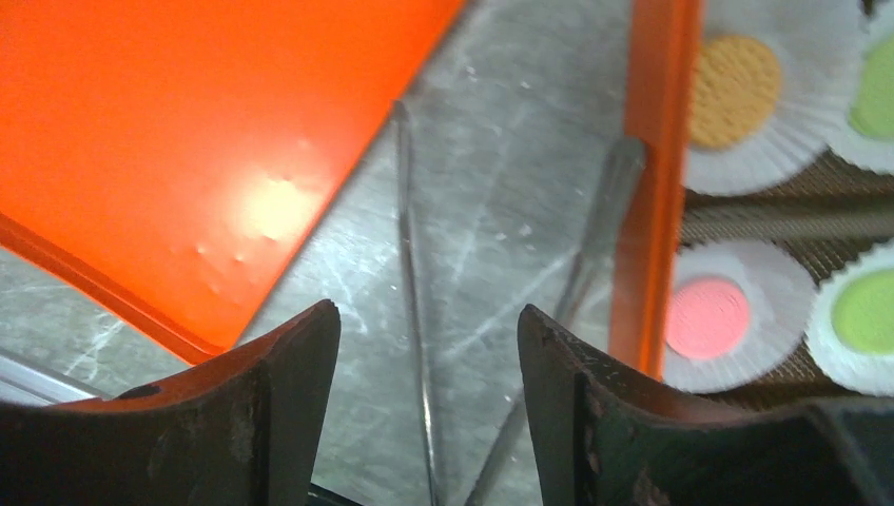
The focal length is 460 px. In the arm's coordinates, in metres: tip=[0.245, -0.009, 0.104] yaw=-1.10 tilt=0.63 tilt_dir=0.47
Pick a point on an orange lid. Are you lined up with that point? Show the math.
Orange lid: pixel (194, 110)
Where the gripper would land if lowered vertically: (435, 242)
Gap right in the picture ≈ -0.120 m
Gap up in the picture ≈ 0.066 m
Picture right, in the arm's axes = (cos(yaw), sin(yaw)) = (cos(-1.10), sin(-1.10)) = (0.454, -0.891)
Picture up, in the arm's axes = (-sin(yaw), cos(yaw)) = (0.891, 0.454)
Move = gap right × picture right + gap up × picture up = -0.120 × (0.454, -0.891) + 0.066 × (0.891, 0.454) = (0.004, 0.137) m
New position = tip + move = (0.245, -0.009) + (0.004, 0.137) = (0.249, 0.128) m
Length of the move = √(0.004² + 0.137²) = 0.137 m
Lined up (within 0.02 m)? 0.137 ≥ 0.02, so no
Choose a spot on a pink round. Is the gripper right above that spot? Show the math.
Pink round: pixel (708, 315)
Where the gripper would land if lowered vertically: (435, 242)
Gap right in the picture ≈ 0.142 m
Gap up in the picture ≈ -0.034 m
Picture right, in the arm's axes = (cos(yaw), sin(yaw)) = (cos(-1.10), sin(-1.10)) = (0.454, -0.891)
Picture up, in the arm's axes = (-sin(yaw), cos(yaw)) = (0.891, 0.454)
Move = gap right × picture right + gap up × picture up = 0.142 × (0.454, -0.891) + (-0.034) × (0.891, 0.454) = (0.034, -0.142) m
New position = tip + move = (0.245, -0.009) + (0.034, -0.142) = (0.279, -0.151) m
Length of the move = √(0.034² + (-0.142)²) = 0.146 m
Lined up (within 0.02 m)? 0.146 ≥ 0.02, so no
